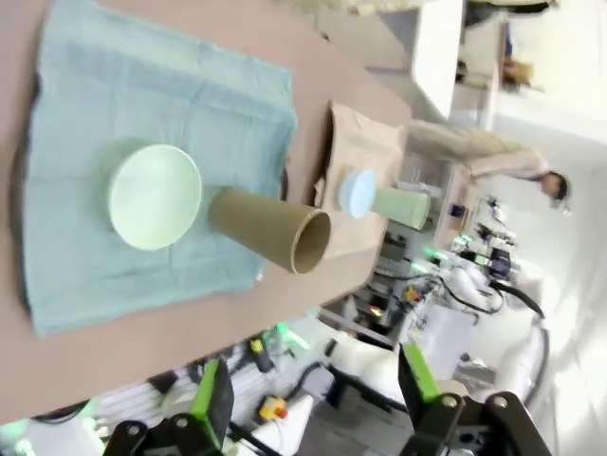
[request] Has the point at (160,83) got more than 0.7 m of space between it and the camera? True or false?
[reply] False.
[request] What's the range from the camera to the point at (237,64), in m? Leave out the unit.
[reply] 0.437
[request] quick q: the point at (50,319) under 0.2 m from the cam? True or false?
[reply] False.
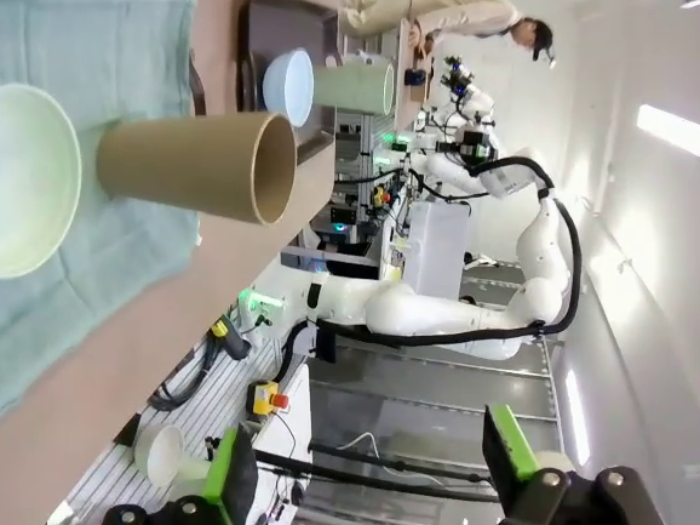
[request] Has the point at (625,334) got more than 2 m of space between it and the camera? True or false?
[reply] True.
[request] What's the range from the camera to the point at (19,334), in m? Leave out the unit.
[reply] 0.273
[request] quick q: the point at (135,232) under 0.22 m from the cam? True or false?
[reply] False.
